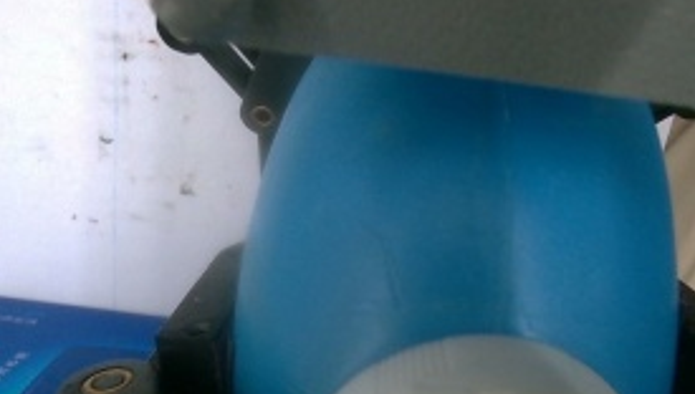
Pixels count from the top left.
Please report the distance between the lens and the bottle at (456, 251).
1) 3.8 centimetres
2) 2.1 centimetres
3) 1.2 centimetres
4) 6.9 centimetres
4

At what distance from the camera does the point at (132, 390) appear?
1) 7.1 centimetres
2) 3.5 centimetres
1

Work out whether the point at (77, 87) or the point at (296, 205) is the more distant one.
1) the point at (296, 205)
2) the point at (77, 87)
2

Quick one: depth of the point at (398, 205)?
1) 2.6 centimetres
2) 7.2 centimetres
3) 4.3 centimetres
4) 11.9 centimetres
2

